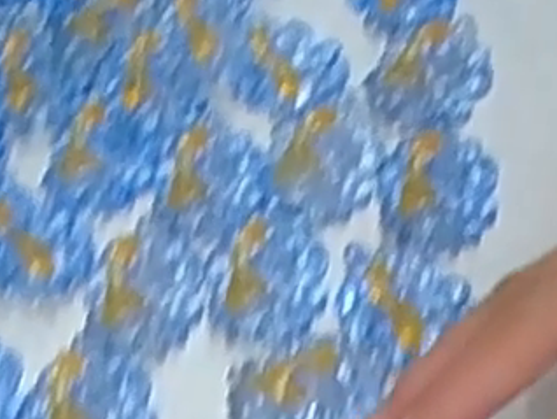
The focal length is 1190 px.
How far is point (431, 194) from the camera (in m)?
0.310
